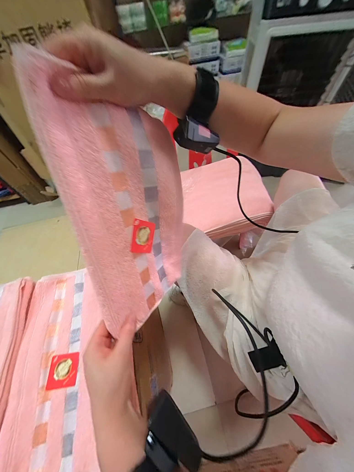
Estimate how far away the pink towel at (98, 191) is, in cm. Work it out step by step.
Edges: (35, 47), (140, 326)
Physical span ≈ 44.5 cm
Apparent span = √((140 − 35)² + (326 − 47)²) = 298 px
Focal length ≈ 160 px
Distance = focal length × physical span / apparent span = 160 × 44.5 / 298 = 23.9 cm
